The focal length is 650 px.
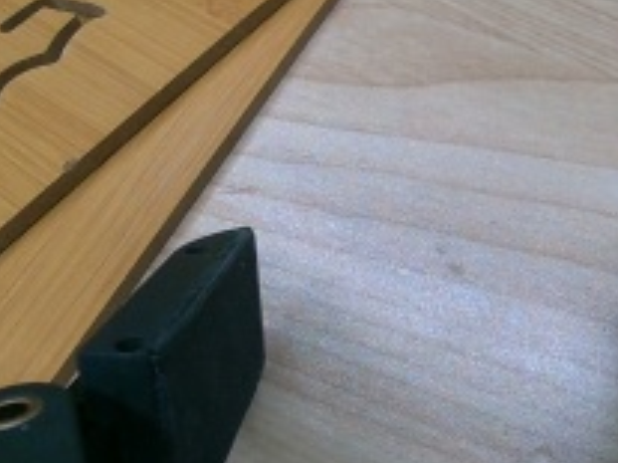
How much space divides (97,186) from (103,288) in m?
0.020

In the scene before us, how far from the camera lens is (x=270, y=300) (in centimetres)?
11.2

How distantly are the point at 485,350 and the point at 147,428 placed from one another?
0.057 meters

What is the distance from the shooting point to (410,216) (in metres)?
0.116

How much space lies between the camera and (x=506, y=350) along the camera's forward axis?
102mm

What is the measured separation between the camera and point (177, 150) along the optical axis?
125 mm

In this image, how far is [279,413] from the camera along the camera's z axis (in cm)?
10.2

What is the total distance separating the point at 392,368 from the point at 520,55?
0.240 feet

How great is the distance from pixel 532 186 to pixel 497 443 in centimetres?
4.8

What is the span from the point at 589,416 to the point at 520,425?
11mm

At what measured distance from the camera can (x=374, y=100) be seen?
0.430ft

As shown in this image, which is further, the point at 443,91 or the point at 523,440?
the point at 443,91

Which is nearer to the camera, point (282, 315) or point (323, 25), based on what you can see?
point (282, 315)

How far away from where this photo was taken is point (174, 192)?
0.120 m

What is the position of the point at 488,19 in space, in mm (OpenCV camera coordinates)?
(39, -46, 139)

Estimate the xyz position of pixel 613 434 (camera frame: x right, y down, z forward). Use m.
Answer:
(0.046, 0.031, 0.092)

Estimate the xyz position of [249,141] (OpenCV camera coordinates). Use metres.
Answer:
(-0.011, -0.017, 0.129)

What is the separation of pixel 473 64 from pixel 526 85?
0.040 ft

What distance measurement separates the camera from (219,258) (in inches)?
3.32

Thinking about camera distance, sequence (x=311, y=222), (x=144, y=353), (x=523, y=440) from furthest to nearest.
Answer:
(x=311, y=222), (x=523, y=440), (x=144, y=353)

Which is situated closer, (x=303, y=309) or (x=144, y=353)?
(x=144, y=353)

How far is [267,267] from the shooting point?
0.378ft

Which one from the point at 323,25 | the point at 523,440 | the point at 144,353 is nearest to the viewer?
the point at 144,353
